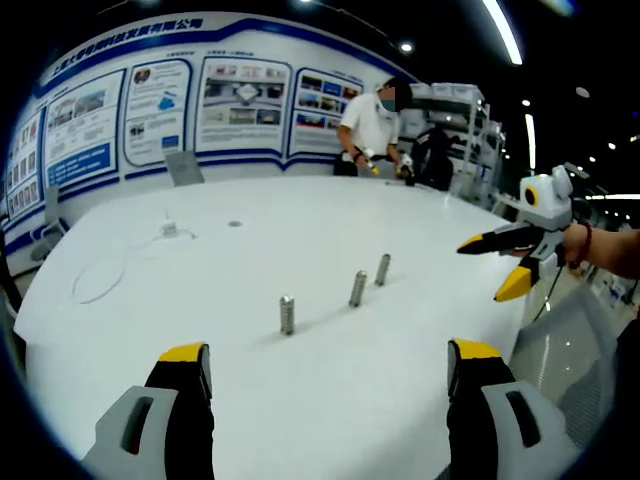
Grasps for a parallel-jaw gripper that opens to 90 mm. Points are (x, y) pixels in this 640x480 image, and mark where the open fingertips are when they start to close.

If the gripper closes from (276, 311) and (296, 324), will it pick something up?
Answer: Yes

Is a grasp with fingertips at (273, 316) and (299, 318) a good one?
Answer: Yes

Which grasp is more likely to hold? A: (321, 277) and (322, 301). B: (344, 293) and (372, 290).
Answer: B

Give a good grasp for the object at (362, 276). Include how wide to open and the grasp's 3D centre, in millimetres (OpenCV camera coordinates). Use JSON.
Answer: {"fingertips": [[343, 288], [371, 292]], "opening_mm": 40, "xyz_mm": [44, 63, 289]}

